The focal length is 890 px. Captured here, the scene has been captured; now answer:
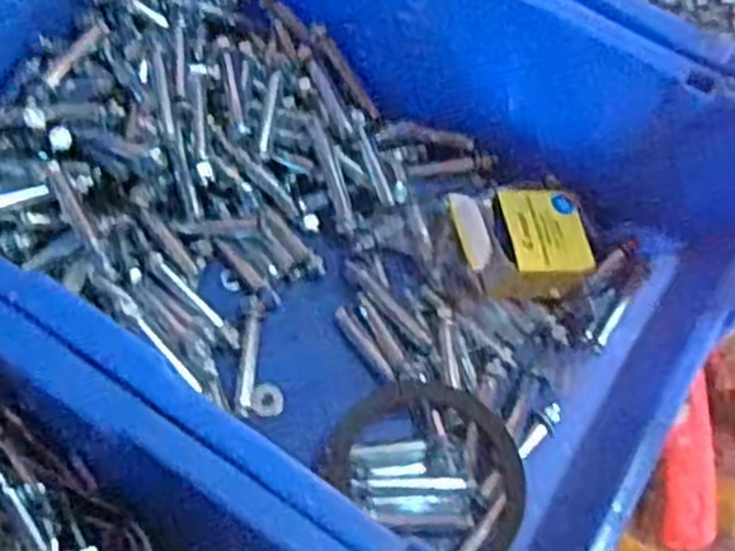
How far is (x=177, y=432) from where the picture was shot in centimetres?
35.5

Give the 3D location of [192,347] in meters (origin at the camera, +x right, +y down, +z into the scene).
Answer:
(-0.100, 0.039, 0.504)

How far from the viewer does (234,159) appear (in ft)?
1.832

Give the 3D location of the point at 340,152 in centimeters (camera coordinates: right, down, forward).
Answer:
(-1.8, -8.0, 56.9)

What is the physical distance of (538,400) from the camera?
527mm

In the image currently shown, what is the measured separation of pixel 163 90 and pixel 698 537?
19.01 inches

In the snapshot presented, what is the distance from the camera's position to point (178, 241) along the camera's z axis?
0.546m

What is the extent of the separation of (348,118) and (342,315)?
0.126 m

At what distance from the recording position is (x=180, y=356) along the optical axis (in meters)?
0.499

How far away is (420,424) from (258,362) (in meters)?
0.102

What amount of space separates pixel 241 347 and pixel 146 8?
0.227 m

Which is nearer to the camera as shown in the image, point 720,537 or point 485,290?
point 485,290

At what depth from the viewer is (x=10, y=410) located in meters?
0.446

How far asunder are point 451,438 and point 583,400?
0.081 m

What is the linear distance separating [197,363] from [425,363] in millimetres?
131

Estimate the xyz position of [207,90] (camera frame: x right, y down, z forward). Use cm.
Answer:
(-10.4, -12.0, 56.1)

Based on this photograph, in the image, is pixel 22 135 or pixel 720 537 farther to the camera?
pixel 720 537

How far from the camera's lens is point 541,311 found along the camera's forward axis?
0.552 m

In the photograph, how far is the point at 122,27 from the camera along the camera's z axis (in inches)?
21.75

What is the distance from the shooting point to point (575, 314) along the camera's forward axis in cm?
55.4

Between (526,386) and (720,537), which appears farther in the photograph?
(720,537)
